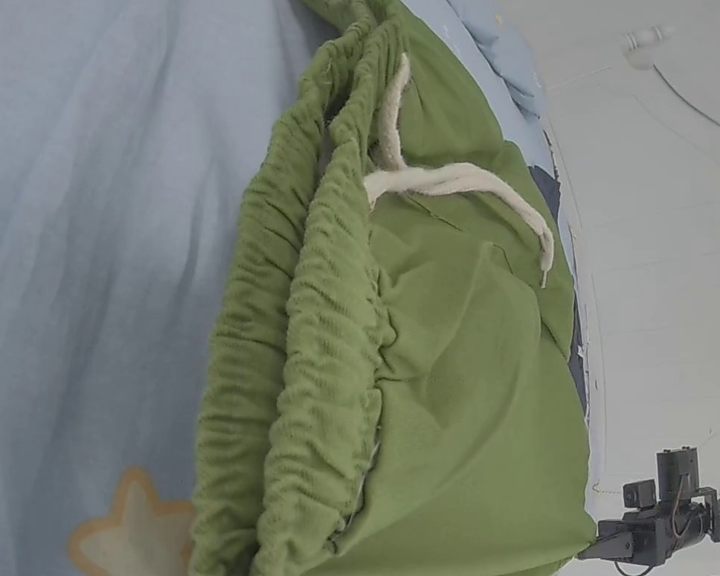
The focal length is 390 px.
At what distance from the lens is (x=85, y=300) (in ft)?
0.230

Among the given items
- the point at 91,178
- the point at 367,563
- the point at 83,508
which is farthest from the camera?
the point at 367,563

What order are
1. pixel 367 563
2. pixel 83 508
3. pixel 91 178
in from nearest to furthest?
pixel 83 508
pixel 91 178
pixel 367 563

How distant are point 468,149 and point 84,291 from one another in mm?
205

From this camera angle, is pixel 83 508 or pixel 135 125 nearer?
pixel 83 508

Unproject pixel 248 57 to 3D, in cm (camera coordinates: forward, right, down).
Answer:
(14.2, -3.7, -9.2)

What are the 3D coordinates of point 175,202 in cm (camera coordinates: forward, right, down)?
(9.8, -4.8, -2.5)

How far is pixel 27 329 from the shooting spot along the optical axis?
0.189 feet

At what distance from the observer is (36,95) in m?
0.071

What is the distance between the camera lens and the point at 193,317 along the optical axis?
0.092 metres

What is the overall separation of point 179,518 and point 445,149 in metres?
0.194

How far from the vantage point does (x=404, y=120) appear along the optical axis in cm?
16.7

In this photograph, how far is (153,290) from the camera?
0.085 metres

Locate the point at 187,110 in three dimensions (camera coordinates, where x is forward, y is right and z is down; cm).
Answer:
(11.1, -4.9, -5.7)

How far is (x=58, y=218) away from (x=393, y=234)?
11.5 cm

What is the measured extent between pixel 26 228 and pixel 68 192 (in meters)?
0.014

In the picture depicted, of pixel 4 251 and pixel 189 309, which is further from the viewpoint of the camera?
pixel 189 309

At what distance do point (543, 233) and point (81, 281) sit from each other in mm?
267

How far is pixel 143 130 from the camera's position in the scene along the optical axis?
9.5 centimetres

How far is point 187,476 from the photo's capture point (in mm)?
82

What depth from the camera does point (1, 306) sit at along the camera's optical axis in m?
0.054

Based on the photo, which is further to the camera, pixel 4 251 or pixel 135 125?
pixel 135 125
